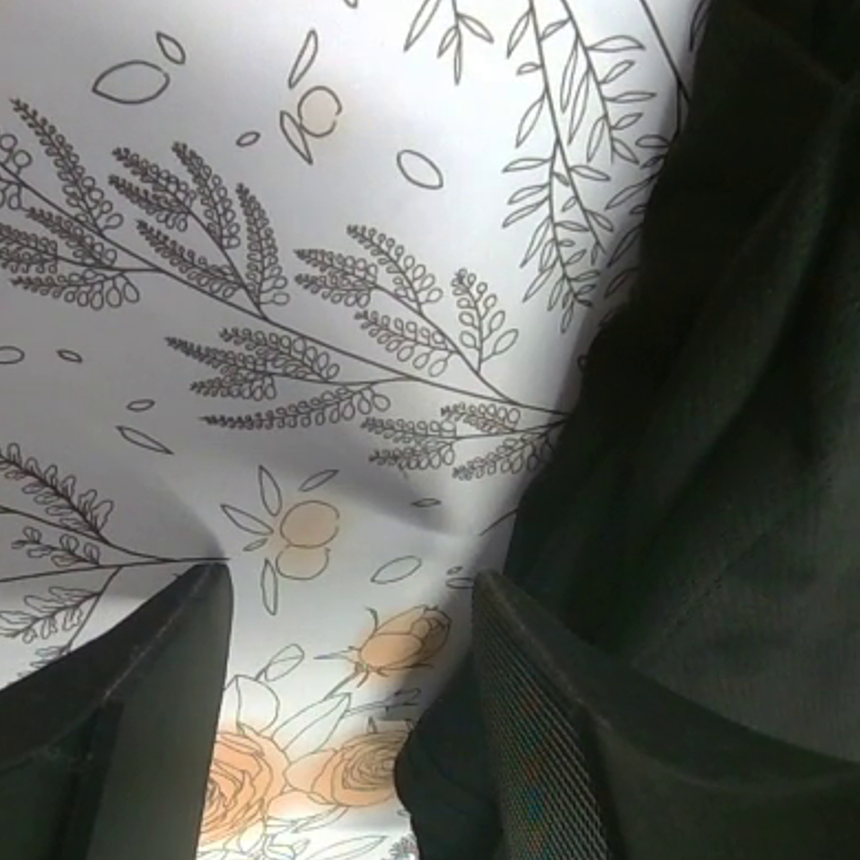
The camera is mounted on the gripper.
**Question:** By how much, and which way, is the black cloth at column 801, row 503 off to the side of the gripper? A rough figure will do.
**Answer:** 65 mm to the right

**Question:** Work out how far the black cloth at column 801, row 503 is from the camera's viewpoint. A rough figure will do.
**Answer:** 121 mm

